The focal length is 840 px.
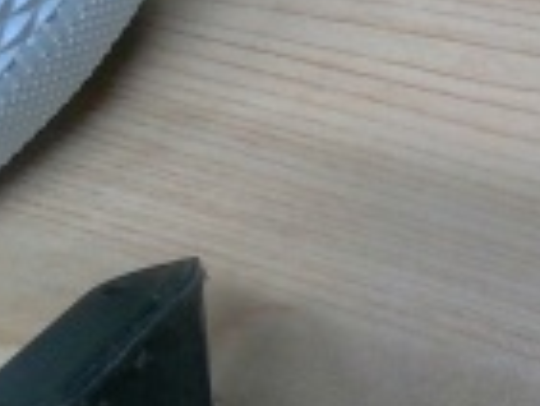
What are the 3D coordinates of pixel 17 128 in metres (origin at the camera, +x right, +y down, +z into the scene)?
(-0.033, -0.010, 0.121)

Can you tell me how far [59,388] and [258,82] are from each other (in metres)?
0.076

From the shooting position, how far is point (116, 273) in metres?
0.121

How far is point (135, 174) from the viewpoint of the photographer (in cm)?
13.0

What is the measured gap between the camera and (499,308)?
107mm

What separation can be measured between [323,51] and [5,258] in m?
0.057

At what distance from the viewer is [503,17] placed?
0.135 metres

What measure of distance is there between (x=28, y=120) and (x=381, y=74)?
0.168 ft

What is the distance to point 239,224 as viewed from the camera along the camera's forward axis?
122mm

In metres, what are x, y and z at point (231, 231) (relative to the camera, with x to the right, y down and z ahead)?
(-0.005, 0.004, 0.122)

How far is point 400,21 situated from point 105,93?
4.8cm

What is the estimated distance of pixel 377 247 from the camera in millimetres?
116

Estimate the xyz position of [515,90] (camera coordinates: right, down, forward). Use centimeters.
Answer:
(3.8, -1.8, 12.7)

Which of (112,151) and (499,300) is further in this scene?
(112,151)

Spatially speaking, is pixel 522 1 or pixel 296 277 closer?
pixel 296 277

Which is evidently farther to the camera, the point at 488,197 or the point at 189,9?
the point at 189,9

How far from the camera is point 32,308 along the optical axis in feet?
0.396

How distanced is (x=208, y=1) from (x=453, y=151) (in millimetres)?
51

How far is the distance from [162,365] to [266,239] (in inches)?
1.60

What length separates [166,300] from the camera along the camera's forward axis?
86 millimetres

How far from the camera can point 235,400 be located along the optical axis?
10.8 cm
